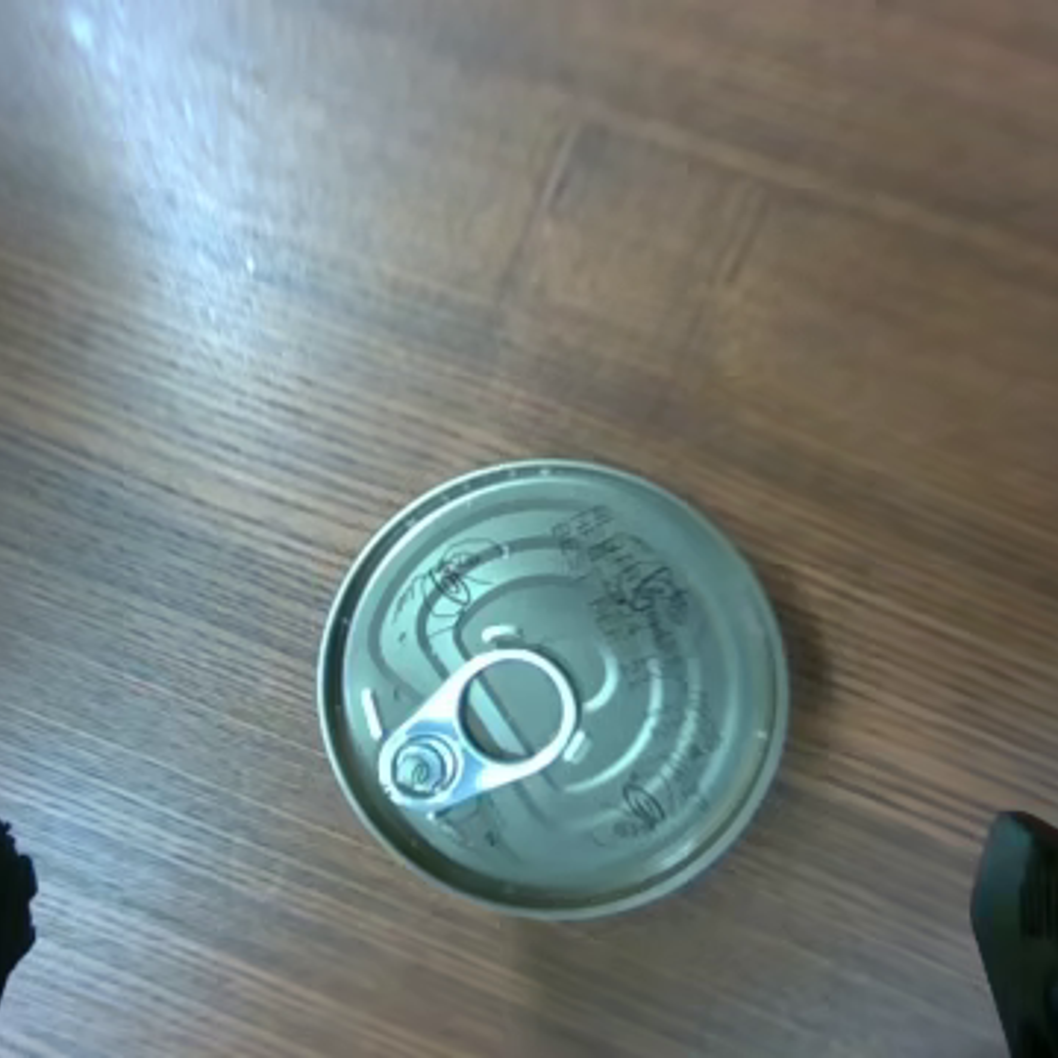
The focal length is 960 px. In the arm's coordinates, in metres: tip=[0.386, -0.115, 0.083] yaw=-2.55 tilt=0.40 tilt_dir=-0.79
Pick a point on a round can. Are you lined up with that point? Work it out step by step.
Round can: pixel (553, 659)
Where the gripper would land: (525, 714)
Gap right in the picture: about 0.005 m
Gap up in the picture: about 0.009 m
Picture right, in the arm's axes = (cos(yaw), sin(yaw)) = (cos(-2.55), sin(-2.55)) = (-0.830, -0.558)
Picture up, in the arm's axes = (-sin(yaw), cos(yaw)) = (0.558, -0.830)
Move = gap right * picture right + gap up * picture up = 0.005 * (-0.830, -0.558) + 0.009 * (0.558, -0.830) = (0.001, -0.010) m
Target = tip + move = (0.386, -0.115) + (0.001, -0.010) = (0.387, -0.125) m
Distance to move = sqrt(0.001^2 + (-0.010)^2) = 0.010 m
Lined up (within 0.02 m)? 0.010 < 0.02, so yes
